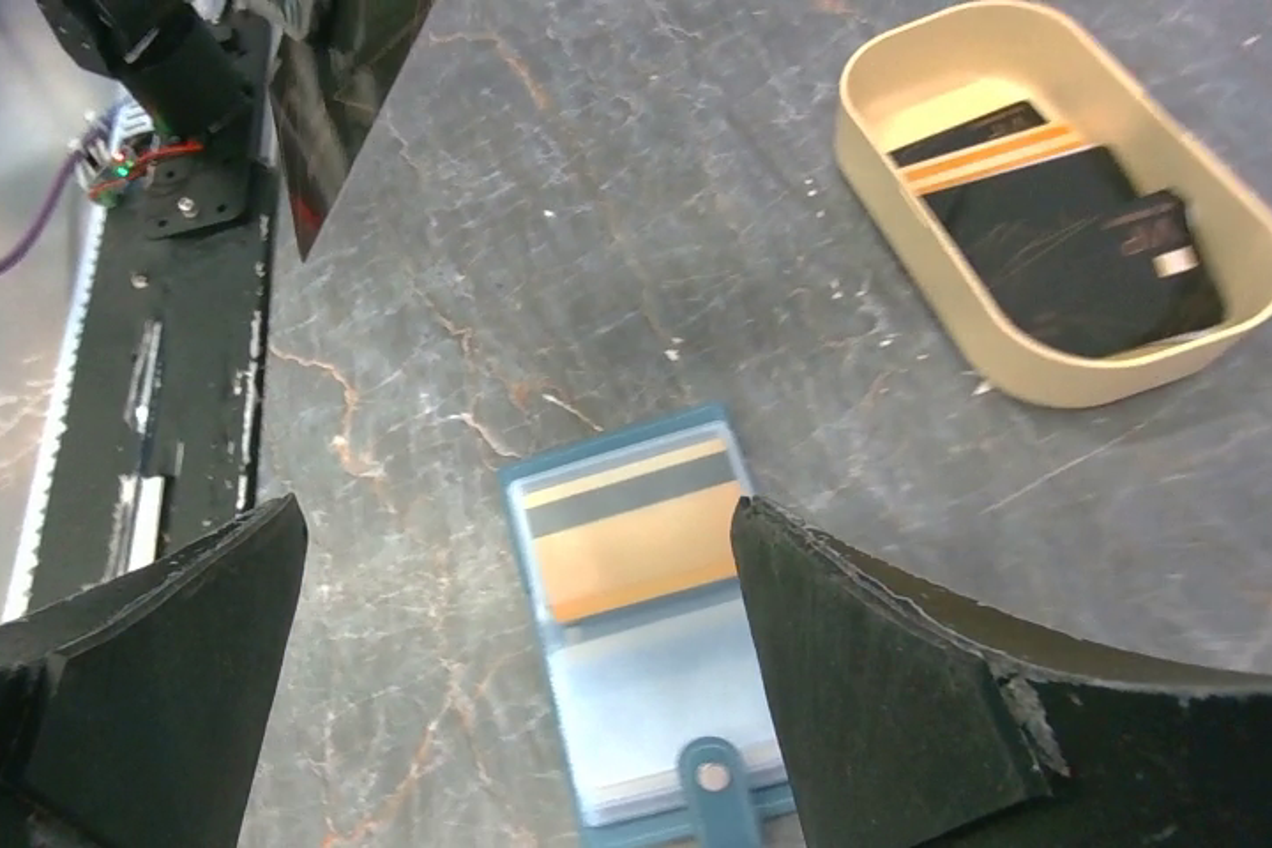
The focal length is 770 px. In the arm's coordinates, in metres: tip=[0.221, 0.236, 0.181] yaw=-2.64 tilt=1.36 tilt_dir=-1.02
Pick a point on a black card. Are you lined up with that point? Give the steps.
Black card: at (1014, 119)
Spot straight below the gripper: (607, 655)
Gap right in the image ≈ 0.201 m
Gap up in the image ≈ 0.234 m
Image right, in the arm's axes = (cos(yaw), sin(yaw)) = (cos(-2.64), sin(-2.64)) = (-0.877, -0.481)
Image up, in the arm's axes = (-sin(yaw), cos(yaw)) = (0.481, -0.877)
Move = gap right · image right + gap up · image up = 0.201 · (-0.877, -0.481) + 0.234 · (0.481, -0.877) = (-0.064, -0.302) m
New position = tip + move = (0.221, 0.236) + (-0.064, -0.302) = (0.157, -0.066) m
Length of the move = √((-0.064)² + (-0.302)²) = 0.309 m
Lined up (within 0.02 m)? 0.309 ≥ 0.02, so no
